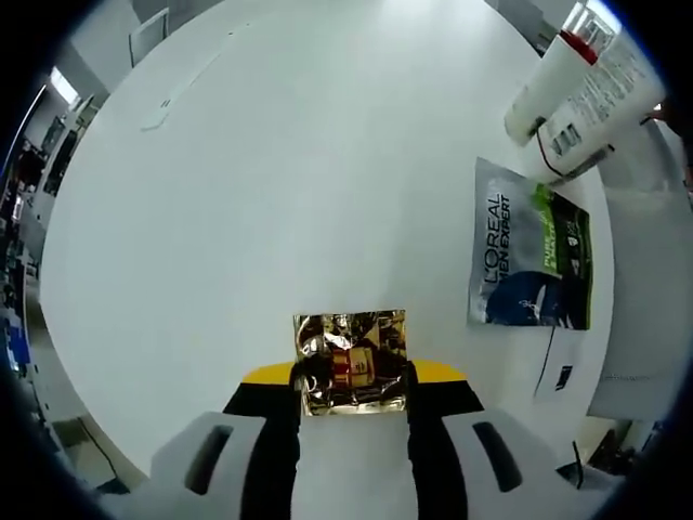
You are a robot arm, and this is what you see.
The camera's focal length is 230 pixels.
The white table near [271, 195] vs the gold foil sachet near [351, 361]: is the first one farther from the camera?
yes
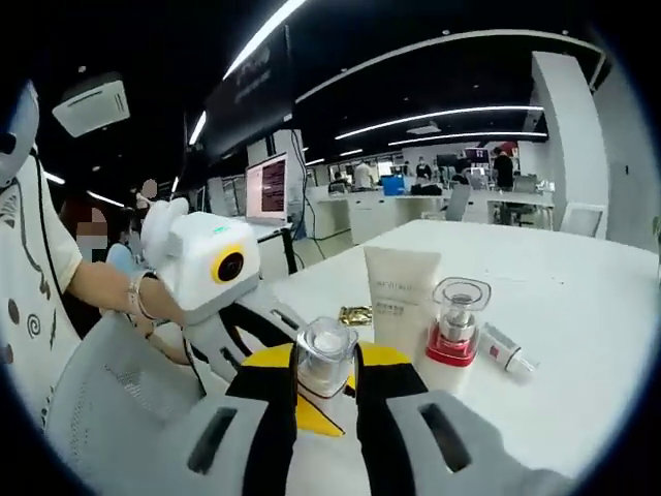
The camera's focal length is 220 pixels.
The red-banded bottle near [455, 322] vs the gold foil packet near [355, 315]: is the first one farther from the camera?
no
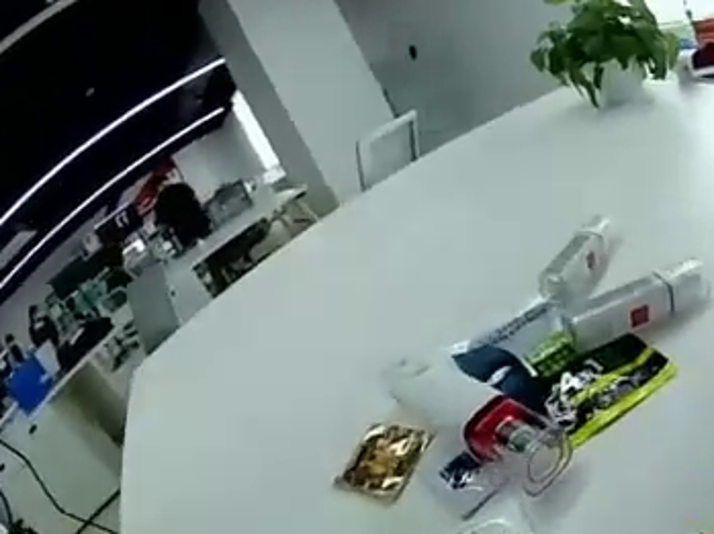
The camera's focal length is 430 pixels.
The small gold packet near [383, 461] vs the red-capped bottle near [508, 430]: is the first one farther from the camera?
yes
